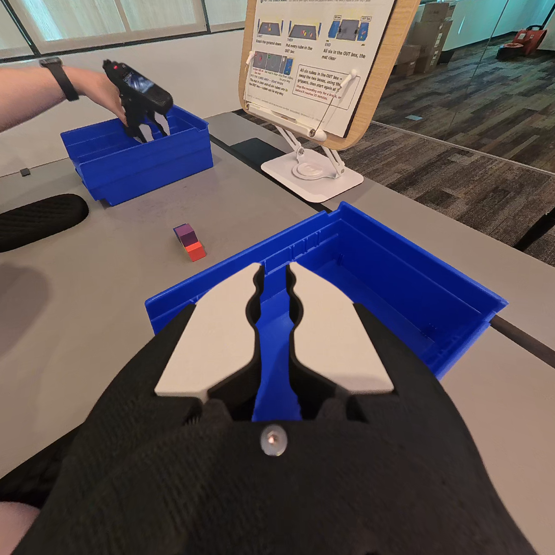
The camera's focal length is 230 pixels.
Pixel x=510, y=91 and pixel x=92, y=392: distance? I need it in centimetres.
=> Approx. 513.7 centimetres
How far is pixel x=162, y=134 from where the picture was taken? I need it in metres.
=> Approx. 0.608 metres
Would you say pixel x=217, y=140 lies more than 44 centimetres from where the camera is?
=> Yes
